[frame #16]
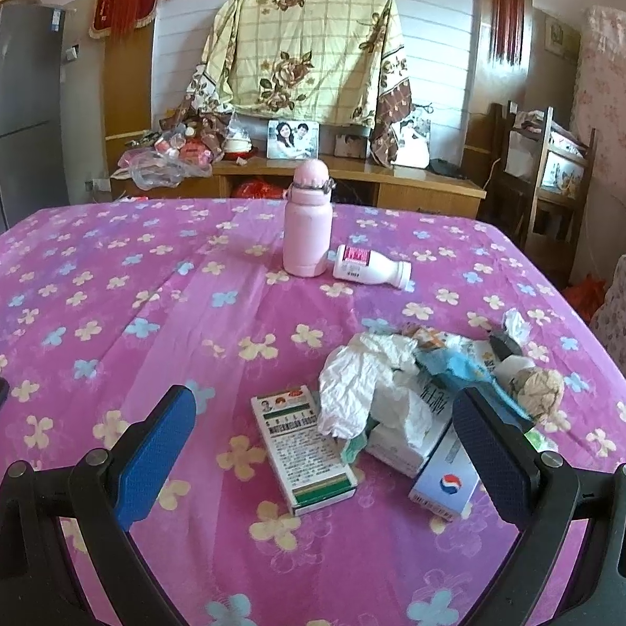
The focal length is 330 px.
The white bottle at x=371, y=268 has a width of 0.05 m.
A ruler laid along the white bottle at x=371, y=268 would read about 0.11 m.
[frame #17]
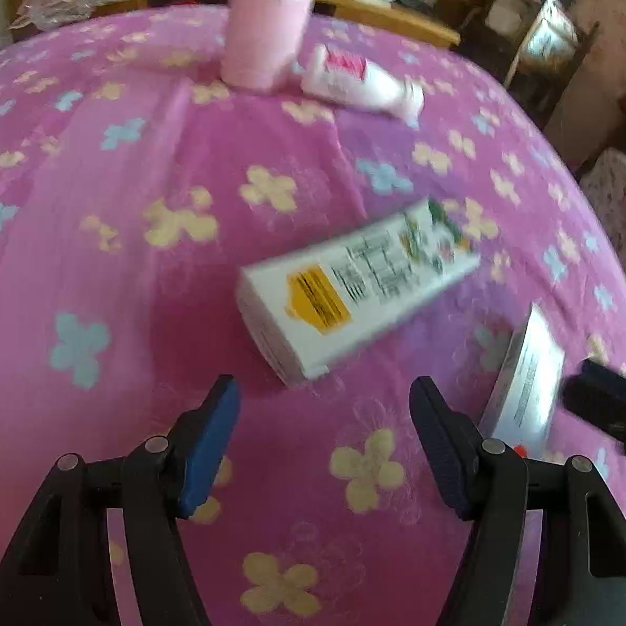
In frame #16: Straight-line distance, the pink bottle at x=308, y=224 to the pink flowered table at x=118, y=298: 0.30 m.
